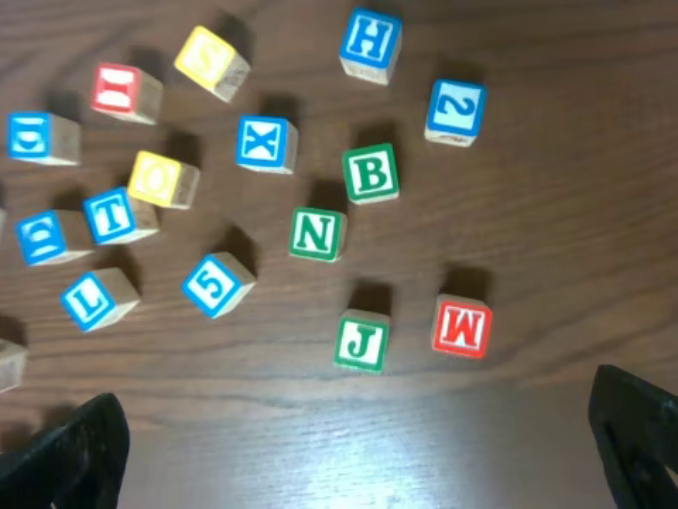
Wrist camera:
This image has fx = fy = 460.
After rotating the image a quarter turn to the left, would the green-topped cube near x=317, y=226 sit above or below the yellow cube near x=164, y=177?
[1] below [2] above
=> 2
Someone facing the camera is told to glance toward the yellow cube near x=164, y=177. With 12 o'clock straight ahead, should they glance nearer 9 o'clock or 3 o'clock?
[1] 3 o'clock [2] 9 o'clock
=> 1
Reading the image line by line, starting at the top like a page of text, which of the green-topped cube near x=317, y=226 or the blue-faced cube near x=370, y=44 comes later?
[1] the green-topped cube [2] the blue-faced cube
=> 1
